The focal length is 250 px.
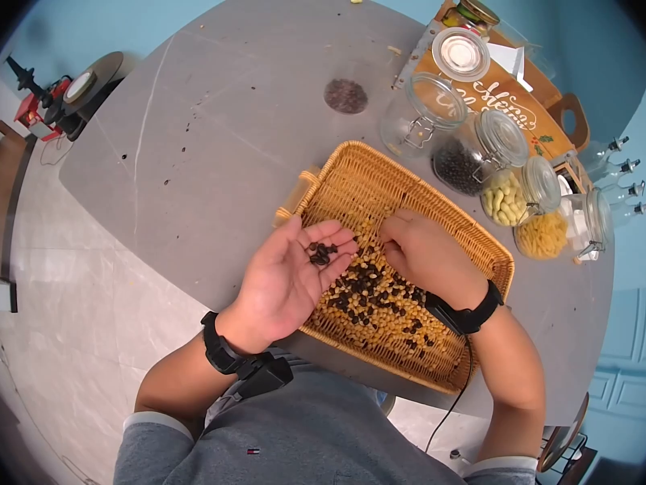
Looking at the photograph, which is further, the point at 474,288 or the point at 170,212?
the point at 170,212

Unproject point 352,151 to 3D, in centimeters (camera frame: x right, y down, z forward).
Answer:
(4.1, -12.9, 33.5)

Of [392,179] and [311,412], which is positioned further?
[392,179]

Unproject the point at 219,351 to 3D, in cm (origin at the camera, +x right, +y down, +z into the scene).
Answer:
(-10.1, 10.5, 20.9)

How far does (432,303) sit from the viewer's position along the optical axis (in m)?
0.29

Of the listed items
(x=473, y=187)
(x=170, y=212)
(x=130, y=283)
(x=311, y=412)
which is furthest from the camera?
(x=130, y=283)

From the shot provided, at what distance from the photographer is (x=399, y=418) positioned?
1016 mm

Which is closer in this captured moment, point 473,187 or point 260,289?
point 260,289

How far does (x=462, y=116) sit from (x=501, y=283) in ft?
0.92

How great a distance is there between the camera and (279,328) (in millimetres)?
227

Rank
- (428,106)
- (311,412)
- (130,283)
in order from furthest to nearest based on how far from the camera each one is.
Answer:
(130,283)
(428,106)
(311,412)

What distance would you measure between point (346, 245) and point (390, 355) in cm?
17.6

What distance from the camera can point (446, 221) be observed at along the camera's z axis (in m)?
0.36

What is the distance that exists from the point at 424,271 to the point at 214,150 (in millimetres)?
336

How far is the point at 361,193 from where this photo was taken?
34.9cm

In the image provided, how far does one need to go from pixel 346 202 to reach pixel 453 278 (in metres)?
0.18

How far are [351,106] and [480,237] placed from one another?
302 mm

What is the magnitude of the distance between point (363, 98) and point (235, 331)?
40.1 centimetres

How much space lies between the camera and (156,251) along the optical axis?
0.991ft

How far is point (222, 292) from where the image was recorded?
0.31 m

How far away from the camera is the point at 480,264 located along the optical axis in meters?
0.37

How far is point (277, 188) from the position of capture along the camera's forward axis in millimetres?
343

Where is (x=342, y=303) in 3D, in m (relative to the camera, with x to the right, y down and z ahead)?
(0.025, 0.078, 0.315)
